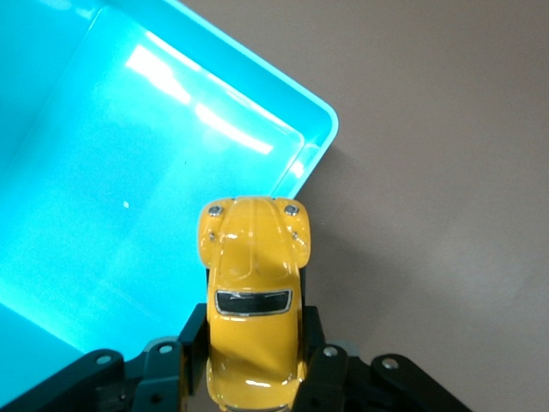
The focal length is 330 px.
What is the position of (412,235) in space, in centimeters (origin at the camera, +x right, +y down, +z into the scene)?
(13.1, 2.5, 32.1)

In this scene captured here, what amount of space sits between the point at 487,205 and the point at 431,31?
0.564 feet

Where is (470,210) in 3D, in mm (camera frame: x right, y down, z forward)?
(187, 1, 319)

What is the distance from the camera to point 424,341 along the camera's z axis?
0.33m

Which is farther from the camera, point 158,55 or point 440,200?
point 440,200

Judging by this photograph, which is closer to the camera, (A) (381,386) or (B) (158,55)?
(A) (381,386)

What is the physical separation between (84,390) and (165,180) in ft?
0.77

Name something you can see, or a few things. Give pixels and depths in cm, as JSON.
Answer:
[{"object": "bin", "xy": [128, 214], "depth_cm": 31.3}, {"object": "car", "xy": [252, 257], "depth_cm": 13.5}]

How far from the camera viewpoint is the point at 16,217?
1.016 feet

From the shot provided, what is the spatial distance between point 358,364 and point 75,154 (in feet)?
1.00

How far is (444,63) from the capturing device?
0.30 metres

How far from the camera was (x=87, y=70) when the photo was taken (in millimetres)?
297

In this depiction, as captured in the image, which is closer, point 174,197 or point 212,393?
point 212,393

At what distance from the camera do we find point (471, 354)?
1.098 feet

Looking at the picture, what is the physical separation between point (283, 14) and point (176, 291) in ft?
0.91

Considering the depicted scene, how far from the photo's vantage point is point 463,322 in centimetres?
33.1

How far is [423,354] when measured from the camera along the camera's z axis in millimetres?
334

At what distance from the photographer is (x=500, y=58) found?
0.30 m
